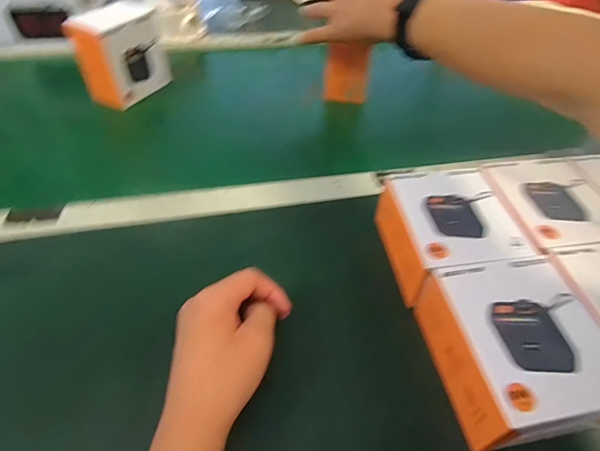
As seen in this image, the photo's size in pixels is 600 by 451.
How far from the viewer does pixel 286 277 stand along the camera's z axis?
15.31 inches

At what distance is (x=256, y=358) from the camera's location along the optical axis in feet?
0.860

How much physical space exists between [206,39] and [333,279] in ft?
1.764

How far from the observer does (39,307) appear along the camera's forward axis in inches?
15.49

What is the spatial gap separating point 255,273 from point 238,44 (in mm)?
582

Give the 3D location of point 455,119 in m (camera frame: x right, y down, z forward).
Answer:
(0.225, -0.153, 0.536)

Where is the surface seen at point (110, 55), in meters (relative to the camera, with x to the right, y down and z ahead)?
(-0.252, -0.228, 0.504)

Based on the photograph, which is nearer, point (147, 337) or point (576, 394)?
point (576, 394)

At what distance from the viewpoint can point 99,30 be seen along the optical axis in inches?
19.00

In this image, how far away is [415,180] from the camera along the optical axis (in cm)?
36.1

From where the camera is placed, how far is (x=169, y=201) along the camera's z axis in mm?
425

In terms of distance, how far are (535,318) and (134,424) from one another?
0.358 meters

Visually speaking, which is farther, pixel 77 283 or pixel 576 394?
pixel 77 283

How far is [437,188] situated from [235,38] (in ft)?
1.796

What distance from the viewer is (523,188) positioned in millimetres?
358

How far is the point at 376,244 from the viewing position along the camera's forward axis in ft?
1.340

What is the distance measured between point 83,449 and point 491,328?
33.2 cm

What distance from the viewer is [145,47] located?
0.552m

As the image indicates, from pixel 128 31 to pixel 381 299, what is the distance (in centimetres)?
48.2

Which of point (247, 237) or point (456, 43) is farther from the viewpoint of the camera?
point (247, 237)

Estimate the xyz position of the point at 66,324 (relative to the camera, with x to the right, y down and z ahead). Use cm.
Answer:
(-23.8, 10.1, 40.2)

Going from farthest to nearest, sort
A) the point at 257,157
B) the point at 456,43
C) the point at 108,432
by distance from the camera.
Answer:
the point at 257,157 > the point at 108,432 > the point at 456,43

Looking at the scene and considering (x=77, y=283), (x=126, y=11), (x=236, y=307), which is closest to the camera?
(x=236, y=307)
